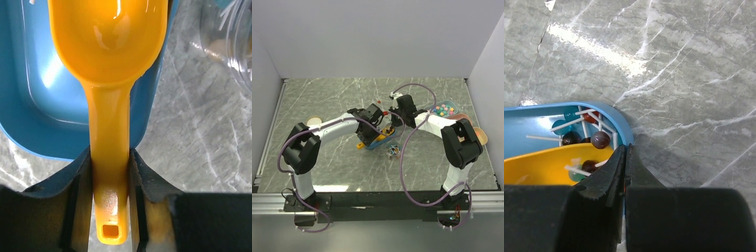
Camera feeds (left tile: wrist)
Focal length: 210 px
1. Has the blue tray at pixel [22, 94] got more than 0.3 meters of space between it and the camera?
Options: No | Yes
No
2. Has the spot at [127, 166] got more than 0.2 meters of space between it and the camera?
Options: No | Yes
No
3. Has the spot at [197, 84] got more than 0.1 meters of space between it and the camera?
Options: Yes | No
Yes
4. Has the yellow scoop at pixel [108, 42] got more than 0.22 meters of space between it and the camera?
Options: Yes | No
No
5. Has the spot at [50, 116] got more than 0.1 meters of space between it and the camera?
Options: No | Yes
Yes
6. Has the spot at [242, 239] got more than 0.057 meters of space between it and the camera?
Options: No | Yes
No
